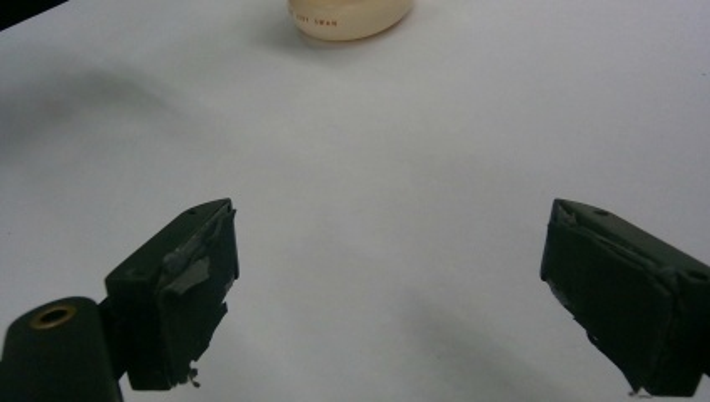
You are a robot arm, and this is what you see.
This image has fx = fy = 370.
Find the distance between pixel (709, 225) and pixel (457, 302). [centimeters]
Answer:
About 11.1 cm.
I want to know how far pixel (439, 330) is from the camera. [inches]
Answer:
About 5.7 in.
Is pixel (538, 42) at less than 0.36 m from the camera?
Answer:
Yes.
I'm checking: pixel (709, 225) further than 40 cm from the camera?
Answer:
No.
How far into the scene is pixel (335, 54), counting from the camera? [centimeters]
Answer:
About 27.3 cm.
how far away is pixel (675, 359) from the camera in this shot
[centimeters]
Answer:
About 6.1 cm.
